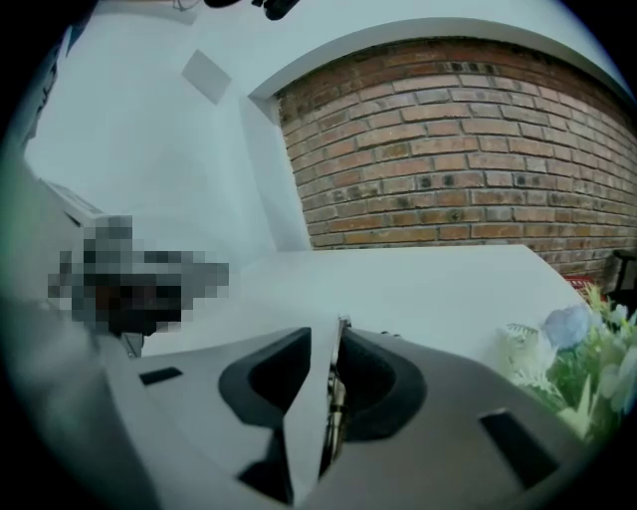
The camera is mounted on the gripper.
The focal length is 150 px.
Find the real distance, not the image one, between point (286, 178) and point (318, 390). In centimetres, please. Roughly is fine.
69

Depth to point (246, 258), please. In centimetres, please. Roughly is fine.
60

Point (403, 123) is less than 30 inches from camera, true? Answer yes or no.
yes

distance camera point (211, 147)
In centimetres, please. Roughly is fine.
45

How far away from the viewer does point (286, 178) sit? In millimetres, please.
606

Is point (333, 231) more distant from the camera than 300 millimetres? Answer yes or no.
yes

